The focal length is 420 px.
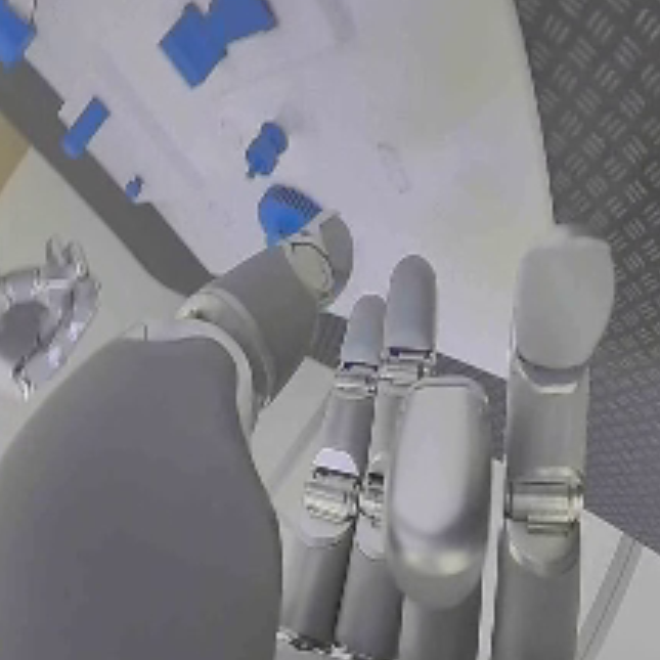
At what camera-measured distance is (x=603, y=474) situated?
22.9 centimetres

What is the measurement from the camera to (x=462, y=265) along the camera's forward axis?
0.186 m

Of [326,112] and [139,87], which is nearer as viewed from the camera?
[326,112]

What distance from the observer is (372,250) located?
21.9 centimetres

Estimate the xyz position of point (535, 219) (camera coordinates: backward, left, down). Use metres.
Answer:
(-0.142, -0.074, -0.033)

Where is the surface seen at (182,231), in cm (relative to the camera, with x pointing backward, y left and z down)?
(-39.2, 14.2, -8.0)

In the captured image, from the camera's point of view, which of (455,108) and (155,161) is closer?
(455,108)

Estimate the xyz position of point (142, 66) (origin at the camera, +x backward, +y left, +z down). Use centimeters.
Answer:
(-20.8, 10.0, -12.4)

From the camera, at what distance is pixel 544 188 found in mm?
132

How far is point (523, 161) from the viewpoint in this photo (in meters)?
0.130

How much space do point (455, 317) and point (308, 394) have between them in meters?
1.116

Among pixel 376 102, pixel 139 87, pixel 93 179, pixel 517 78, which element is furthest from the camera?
pixel 93 179

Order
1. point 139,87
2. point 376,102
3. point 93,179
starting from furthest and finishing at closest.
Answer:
point 93,179
point 139,87
point 376,102

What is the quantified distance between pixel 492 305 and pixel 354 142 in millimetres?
85

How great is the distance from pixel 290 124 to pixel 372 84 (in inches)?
2.06

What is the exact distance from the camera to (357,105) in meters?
0.155

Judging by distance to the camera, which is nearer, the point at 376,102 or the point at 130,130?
the point at 376,102

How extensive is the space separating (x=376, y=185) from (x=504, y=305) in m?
0.071

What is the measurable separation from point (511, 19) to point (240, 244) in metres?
0.257

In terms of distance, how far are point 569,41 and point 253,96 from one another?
134mm

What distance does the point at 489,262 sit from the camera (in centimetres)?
17.3

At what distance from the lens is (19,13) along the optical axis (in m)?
0.229

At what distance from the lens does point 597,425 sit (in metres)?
0.204
